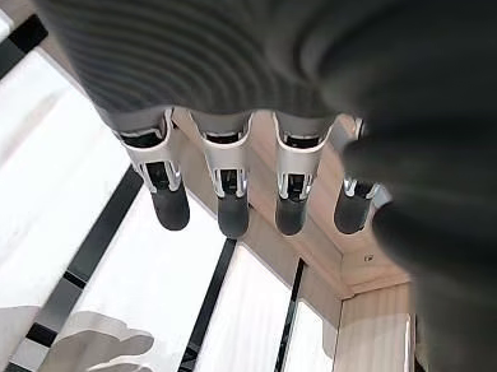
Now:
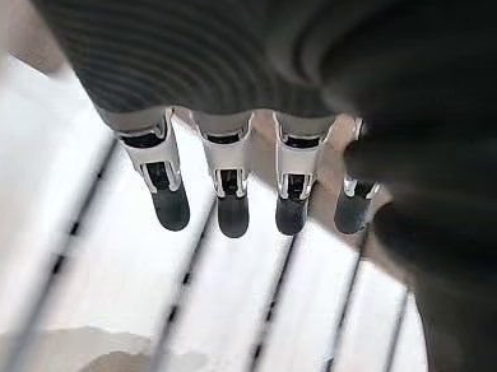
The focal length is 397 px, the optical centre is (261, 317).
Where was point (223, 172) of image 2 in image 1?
on the gripper
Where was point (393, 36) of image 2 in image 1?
on the gripper
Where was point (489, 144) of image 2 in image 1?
on the gripper
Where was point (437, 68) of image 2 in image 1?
on the gripper
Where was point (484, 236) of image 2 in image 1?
on the gripper
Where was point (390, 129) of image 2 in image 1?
on the gripper
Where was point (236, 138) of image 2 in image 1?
on the gripper
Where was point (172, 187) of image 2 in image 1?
on the gripper
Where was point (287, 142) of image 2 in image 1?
on the gripper
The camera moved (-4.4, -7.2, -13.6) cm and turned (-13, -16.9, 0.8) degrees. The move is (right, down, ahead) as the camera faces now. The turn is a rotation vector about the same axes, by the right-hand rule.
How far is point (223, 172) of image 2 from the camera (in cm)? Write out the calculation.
In image 1: it moves with the camera, so can't triangulate
Estimated depth ≈ 14.7 cm
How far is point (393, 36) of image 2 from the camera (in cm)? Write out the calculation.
In image 1: it moves with the camera, so can't triangulate
Estimated depth ≈ 4.6 cm
